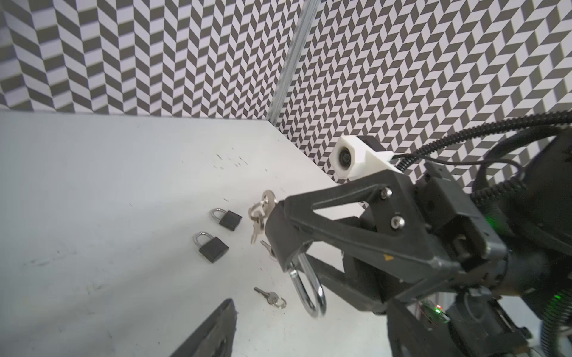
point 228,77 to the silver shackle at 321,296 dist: 65.5 cm
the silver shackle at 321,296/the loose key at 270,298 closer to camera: the silver shackle
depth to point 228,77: 58.4 cm
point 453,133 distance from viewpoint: 52.6 cm
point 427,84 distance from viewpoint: 53.0 cm
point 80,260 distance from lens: 23.3 cm
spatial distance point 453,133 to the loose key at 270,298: 57.6 cm
